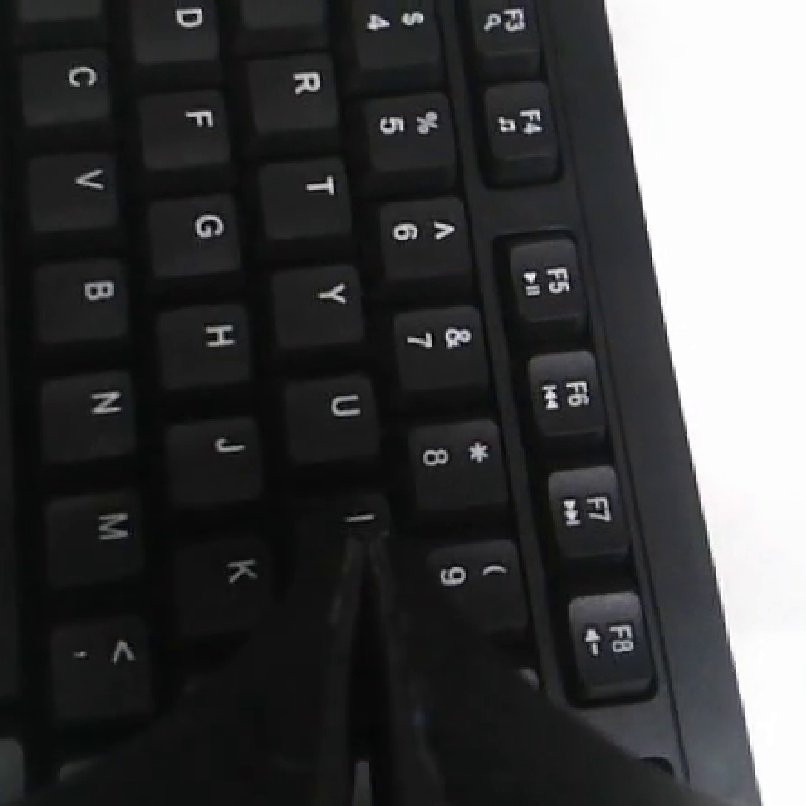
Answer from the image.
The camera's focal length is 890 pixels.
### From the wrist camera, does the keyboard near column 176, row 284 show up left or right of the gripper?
left

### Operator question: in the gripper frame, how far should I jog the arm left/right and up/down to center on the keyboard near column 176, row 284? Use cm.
left by 3.0 and up by 4.0

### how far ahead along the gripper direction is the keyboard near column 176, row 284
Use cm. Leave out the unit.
4.2

